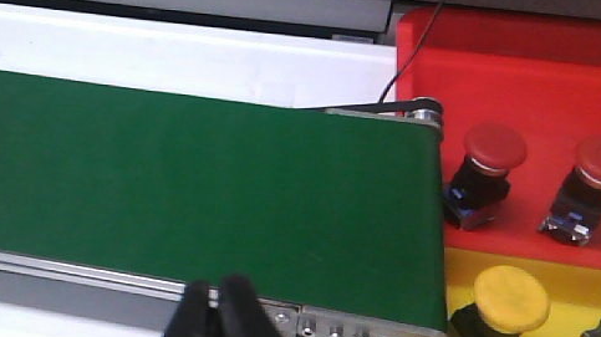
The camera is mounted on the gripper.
Facing the lens head-on, would the red tray at pixel 531,73 be off to your right or left?
Left.

In normalised coordinates running from -1 at the right edge to +1 at the left edge, is the red tray at pixel 531,73's horizontal coordinate negative or positive?
Negative.

Pushing the yellow button at pixel 512,301 leftward: does that bring it nearer the image centre?
Yes.

